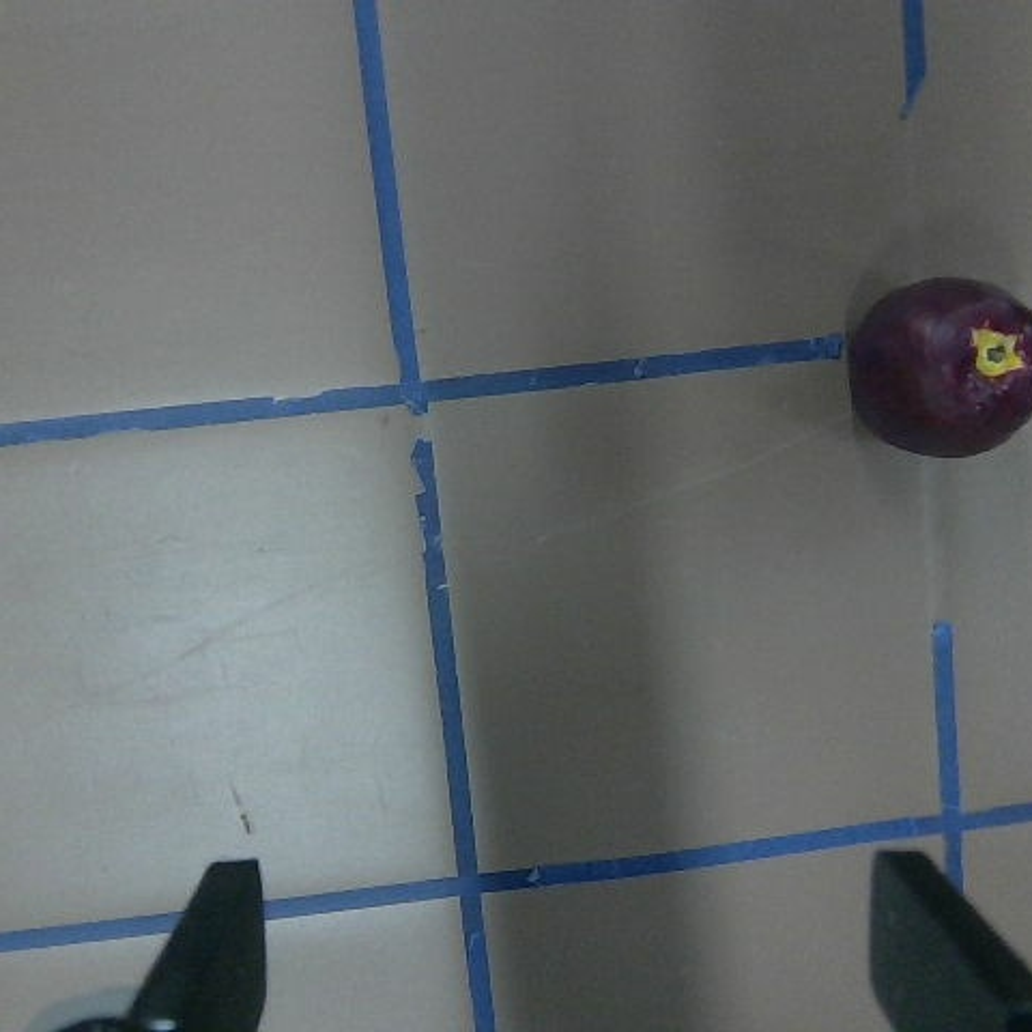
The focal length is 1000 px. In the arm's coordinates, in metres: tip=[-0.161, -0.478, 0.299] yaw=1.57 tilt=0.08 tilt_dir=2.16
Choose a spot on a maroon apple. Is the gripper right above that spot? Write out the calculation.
Maroon apple: pixel (947, 360)
Where the gripper would land: (474, 597)
Gap right in the picture ≈ 0.186 m
Gap up in the picture ≈ 0.101 m
Picture right, in the arm's axes = (cos(yaw), sin(yaw)) = (cos(1.57), sin(1.57)) = (0.001, 1.000)
Picture up, in the arm's axes = (-sin(yaw), cos(yaw)) = (-1.000, 0.001)
Move = gap right × picture right + gap up × picture up = 0.186 × (0.001, 1.000) + 0.101 × (-1.000, 0.001) = (-0.101, 0.186) m
New position = tip + move = (-0.161, -0.478) + (-0.101, 0.186) = (-0.262, -0.292) m
Distance to move = √((-0.101)² + 0.186²) = 0.212 m
Lined up (within 0.02 m)? 0.212 ≥ 0.02, so no
